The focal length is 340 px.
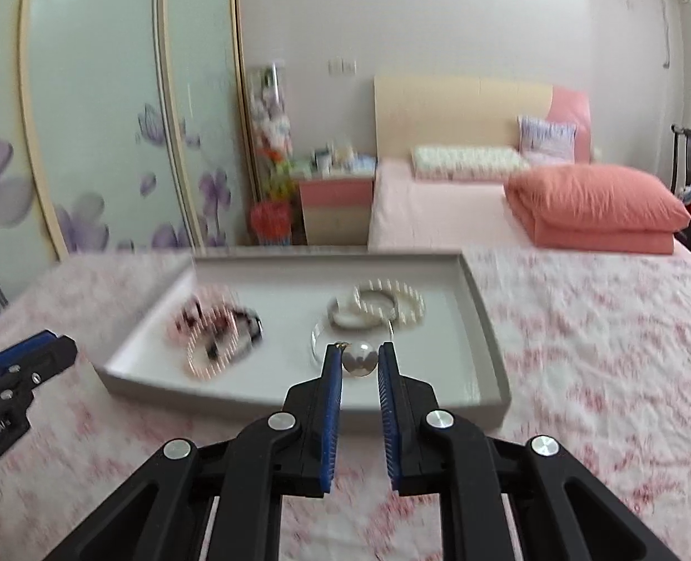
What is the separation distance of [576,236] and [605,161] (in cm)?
162.0

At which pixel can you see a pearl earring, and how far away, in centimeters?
(359, 357), 11.9 centimeters

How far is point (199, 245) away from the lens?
165.2cm

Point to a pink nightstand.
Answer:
(336, 208)

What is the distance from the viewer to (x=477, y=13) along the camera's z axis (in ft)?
5.08

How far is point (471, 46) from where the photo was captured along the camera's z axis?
1679 millimetres

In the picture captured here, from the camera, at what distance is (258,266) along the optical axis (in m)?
0.39

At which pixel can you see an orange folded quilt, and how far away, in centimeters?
(595, 208), 89.3 centimeters

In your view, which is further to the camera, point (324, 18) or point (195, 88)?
point (324, 18)

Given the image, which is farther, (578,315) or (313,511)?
(578,315)

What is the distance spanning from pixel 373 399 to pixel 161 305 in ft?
0.82

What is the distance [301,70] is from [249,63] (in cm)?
36.8

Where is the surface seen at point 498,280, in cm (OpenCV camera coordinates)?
(17.3, 0.1, 36.1)

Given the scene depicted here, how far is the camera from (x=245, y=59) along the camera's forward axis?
188.2cm

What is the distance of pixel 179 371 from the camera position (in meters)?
0.27

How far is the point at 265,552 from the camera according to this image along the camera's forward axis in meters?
0.04

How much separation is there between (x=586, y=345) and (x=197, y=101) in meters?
1.90

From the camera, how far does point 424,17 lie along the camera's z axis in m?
1.62

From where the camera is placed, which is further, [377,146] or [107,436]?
[377,146]

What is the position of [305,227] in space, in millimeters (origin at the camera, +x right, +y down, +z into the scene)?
(-248, -326, 2093)
